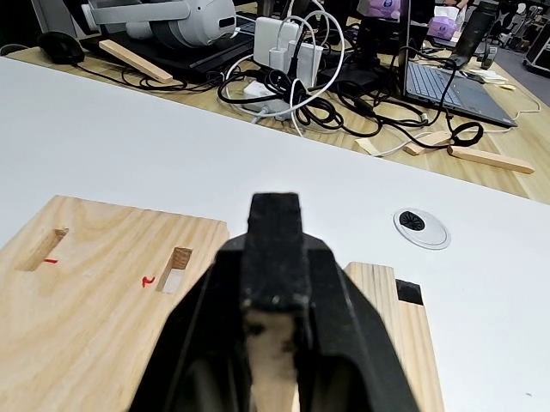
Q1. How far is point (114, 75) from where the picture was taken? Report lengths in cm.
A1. 45.7

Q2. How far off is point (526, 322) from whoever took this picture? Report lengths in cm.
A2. 21.7

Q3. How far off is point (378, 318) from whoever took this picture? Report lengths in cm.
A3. 6.5

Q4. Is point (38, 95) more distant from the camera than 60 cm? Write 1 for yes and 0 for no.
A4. 0

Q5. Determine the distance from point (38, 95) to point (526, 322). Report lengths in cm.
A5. 61.8

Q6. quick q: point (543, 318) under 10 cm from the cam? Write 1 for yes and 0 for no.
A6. 0

